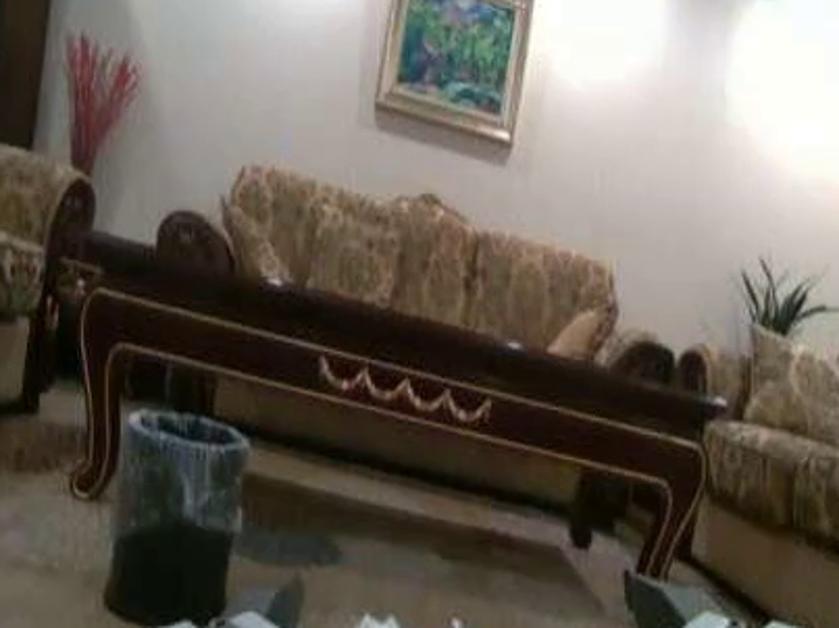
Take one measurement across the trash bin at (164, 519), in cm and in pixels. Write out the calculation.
True size ≈ 21.8 cm
Opposite edges: (115, 513), (239, 529)
Apparent size = √((239 − 115)² + (529 − 513)²) = 125 px
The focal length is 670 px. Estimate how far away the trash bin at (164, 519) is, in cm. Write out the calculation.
Depth = focal length × true size ÷ apparent size = 670 × 21.8 ÷ 125 = 116.8 cm
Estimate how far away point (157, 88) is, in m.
3.617
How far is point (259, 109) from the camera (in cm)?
365.9
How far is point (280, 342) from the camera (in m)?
1.714
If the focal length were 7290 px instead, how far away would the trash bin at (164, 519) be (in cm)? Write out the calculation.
Depth = focal length × true size ÷ apparent size = 7290 × 21.8 ÷ 125 = 1271.4 cm
